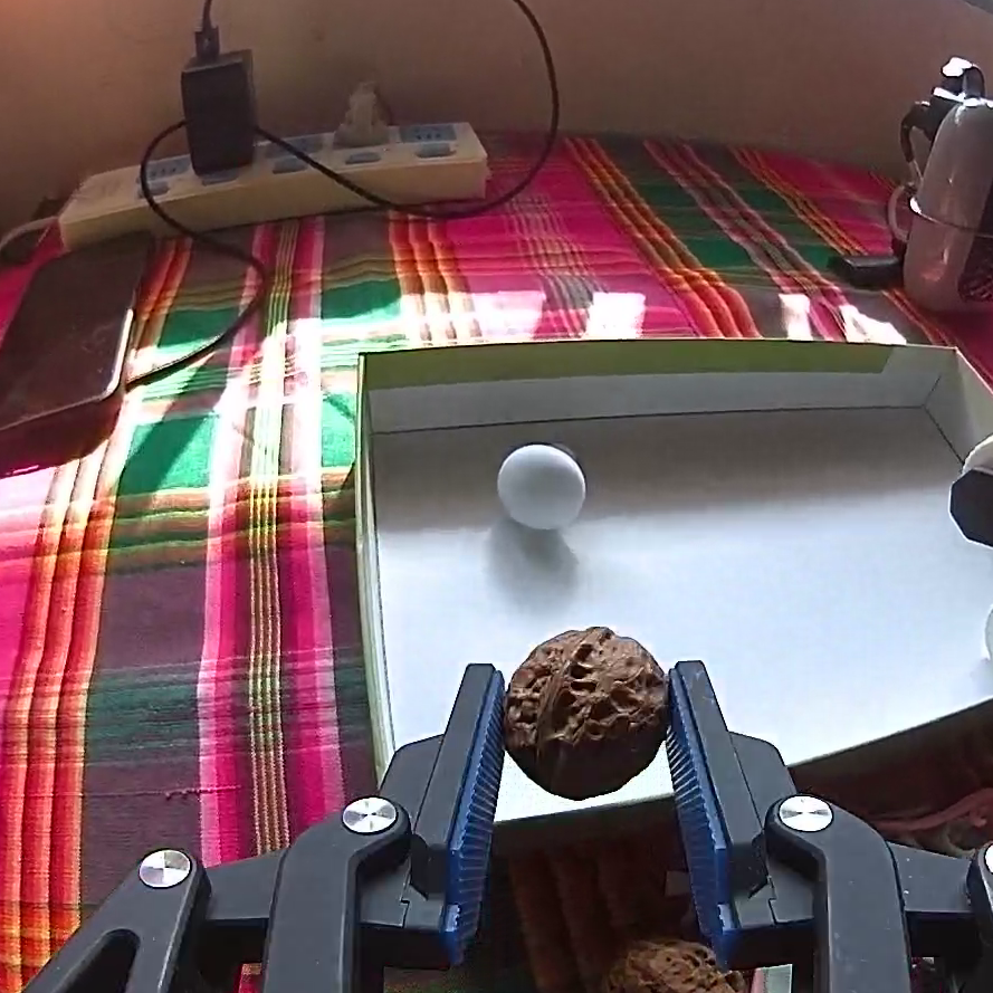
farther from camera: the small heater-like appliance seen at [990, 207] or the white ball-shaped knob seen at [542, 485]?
small heater-like appliance
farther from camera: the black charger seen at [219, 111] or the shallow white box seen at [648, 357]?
black charger
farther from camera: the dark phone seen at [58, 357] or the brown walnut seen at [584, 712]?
dark phone
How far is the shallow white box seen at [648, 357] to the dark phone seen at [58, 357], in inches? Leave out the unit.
9.5
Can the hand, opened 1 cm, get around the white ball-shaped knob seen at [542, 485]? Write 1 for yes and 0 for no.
0
